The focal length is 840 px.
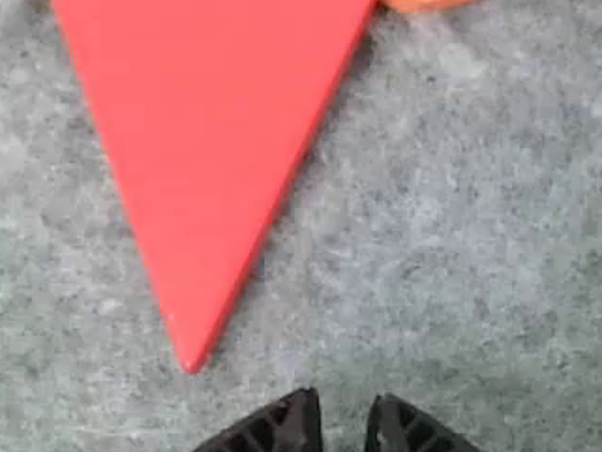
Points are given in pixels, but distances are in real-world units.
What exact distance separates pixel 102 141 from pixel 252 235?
0.101ft

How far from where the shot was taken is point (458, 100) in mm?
145

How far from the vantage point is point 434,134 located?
14.4 centimetres

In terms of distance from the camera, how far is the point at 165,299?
13.0 centimetres

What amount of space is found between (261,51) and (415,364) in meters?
0.056

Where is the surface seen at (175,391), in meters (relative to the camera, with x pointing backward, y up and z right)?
(-0.136, -0.026, -0.020)

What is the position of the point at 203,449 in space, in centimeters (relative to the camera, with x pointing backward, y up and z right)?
(-11.1, -2.9, -1.3)

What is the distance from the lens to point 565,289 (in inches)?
5.50

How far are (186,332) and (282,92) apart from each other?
0.132ft

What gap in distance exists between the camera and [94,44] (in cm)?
13.7

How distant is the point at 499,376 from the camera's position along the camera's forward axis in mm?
137

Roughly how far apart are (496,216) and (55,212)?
0.072 meters

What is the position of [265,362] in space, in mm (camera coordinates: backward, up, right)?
(-137, -22, -6)

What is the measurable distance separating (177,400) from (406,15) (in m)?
0.075

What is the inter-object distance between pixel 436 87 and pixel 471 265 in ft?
0.102

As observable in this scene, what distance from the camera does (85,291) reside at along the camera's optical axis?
0.454 feet

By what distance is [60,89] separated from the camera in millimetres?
143

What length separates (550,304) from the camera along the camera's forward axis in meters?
0.139
